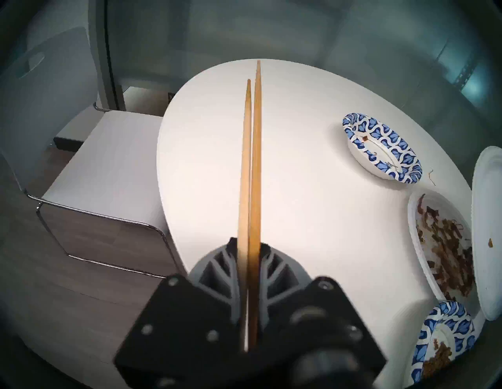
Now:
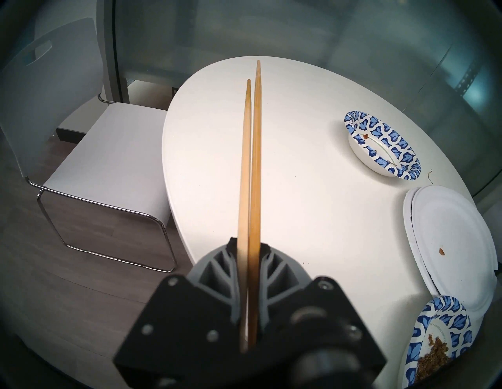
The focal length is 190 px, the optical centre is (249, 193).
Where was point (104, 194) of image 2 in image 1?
[102, 205]
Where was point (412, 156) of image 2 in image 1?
[412, 157]
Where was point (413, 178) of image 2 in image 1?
[414, 181]
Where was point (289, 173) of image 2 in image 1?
[288, 182]
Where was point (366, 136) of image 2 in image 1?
[365, 138]
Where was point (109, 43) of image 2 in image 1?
[102, 50]
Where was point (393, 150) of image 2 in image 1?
[393, 151]
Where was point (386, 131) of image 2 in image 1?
[385, 132]
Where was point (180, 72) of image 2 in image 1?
[176, 77]
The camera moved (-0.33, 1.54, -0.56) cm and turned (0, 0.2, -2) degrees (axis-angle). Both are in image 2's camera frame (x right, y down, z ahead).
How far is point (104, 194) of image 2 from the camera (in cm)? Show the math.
Same point in image 1: (102, 205)
Lens distortion: too large to triangulate
Estimated depth ≈ 46.7 cm
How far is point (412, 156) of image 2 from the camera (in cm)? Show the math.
Same point in image 1: (412, 157)
Lens distortion: too large to triangulate
Estimated depth ≈ 35.0 cm
